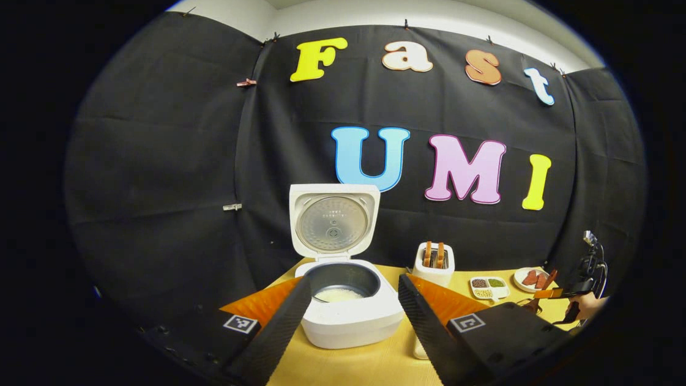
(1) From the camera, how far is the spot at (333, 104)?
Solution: 79.6 cm
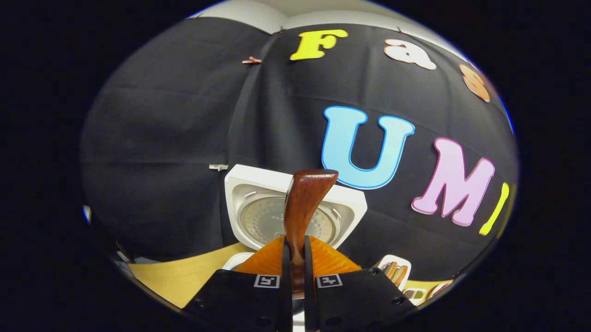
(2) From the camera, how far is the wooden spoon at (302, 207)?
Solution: 9.8 cm
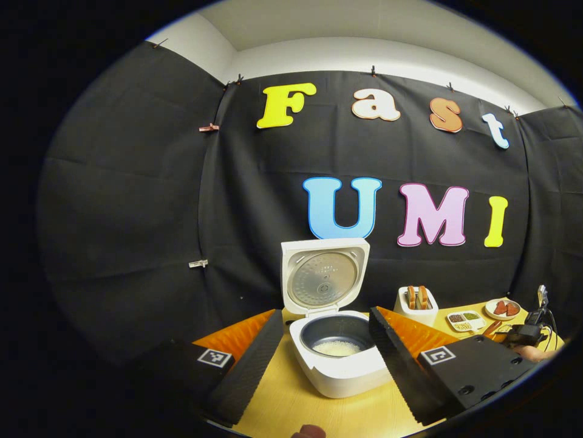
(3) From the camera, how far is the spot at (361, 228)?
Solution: 77.0 cm
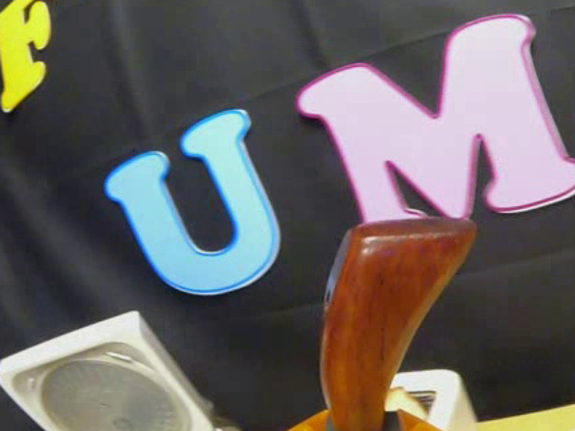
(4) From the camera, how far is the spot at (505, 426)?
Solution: 49.6 cm
